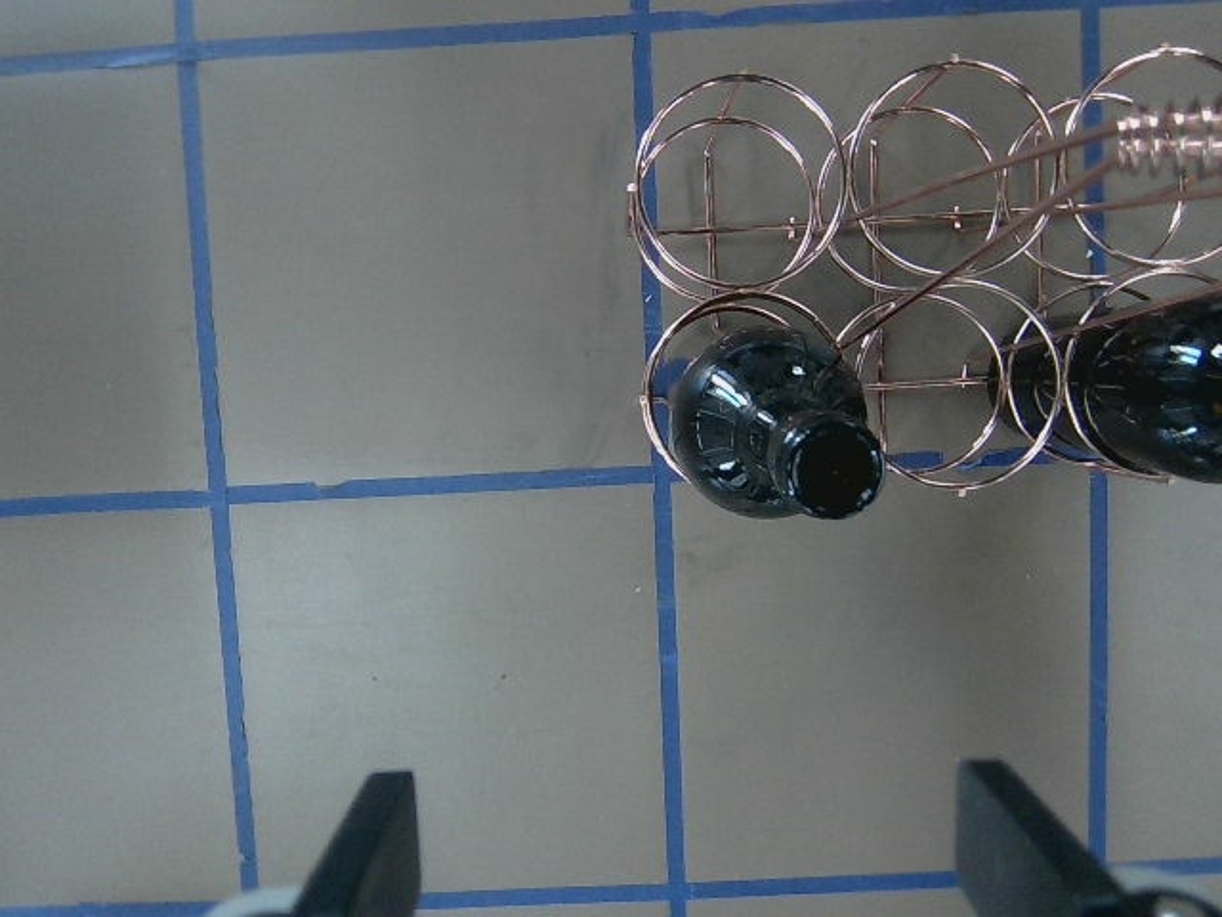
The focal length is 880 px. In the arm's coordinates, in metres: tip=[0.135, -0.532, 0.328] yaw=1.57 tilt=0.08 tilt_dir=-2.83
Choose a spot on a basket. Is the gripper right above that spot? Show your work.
Basket: pixel (764, 182)
Where the gripper would land: (653, 551)
Offset right in the image ≈ 0.063 m
Offset up in the image ≈ 0.198 m
Image right, in the arm's axes = (cos(yaw), sin(yaw)) = (cos(1.57), sin(1.57)) = (0.001, 1.000)
Image up, in the arm's axes = (-sin(yaw), cos(yaw)) = (-1.000, 0.001)
Move = offset right · image right + offset up · image up = 0.063 · (0.001, 1.000) + 0.198 · (-1.000, 0.001) = (-0.198, 0.063) m
Target = tip + move = (0.135, -0.532) + (-0.198, 0.063) = (-0.063, -0.469) m
Length of the move = √((-0.198)² + 0.063²) = 0.208 m
Lined up (within 0.02 m)? 0.208 ≥ 0.02, so no
